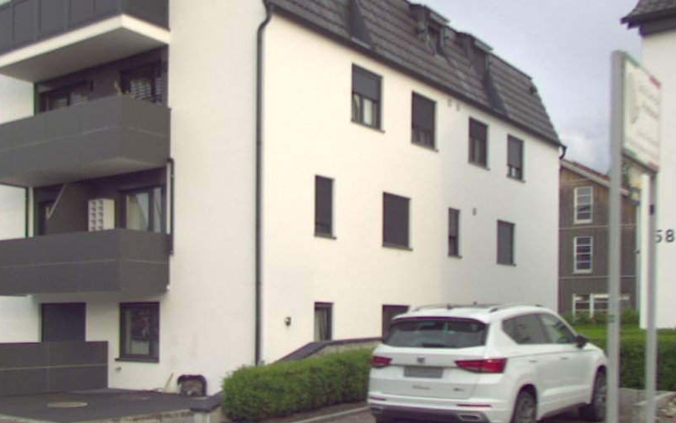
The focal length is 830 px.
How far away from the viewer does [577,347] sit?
1086 cm

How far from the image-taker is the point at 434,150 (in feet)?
78.9

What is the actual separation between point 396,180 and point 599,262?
31886 millimetres

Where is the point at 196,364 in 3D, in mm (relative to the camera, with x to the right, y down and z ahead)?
(-3090, 3231, 17812)

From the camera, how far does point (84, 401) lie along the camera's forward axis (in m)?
16.2

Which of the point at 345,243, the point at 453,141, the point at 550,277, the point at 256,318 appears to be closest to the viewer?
the point at 256,318

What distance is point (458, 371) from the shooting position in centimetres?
909

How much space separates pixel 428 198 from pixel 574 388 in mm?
13184

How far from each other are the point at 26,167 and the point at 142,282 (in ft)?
14.4

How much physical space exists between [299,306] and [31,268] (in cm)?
641

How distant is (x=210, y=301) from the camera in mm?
17755

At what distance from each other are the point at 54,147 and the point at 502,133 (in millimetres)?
15045

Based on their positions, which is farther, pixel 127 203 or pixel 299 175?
pixel 127 203

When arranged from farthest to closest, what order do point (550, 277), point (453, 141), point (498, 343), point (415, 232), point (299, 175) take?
point (550, 277)
point (453, 141)
point (415, 232)
point (299, 175)
point (498, 343)

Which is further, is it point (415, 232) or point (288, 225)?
point (415, 232)

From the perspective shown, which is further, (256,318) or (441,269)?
(441,269)

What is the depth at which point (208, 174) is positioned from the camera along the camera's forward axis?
713 inches

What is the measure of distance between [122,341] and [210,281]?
3.21 m

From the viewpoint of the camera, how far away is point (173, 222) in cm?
1852

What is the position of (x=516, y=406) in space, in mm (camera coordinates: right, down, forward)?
(1898, 2036, 9106)

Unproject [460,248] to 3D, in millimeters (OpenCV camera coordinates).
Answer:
(3497, 1072, 25109)

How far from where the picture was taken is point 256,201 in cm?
1727

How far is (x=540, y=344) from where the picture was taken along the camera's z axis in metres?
10.0
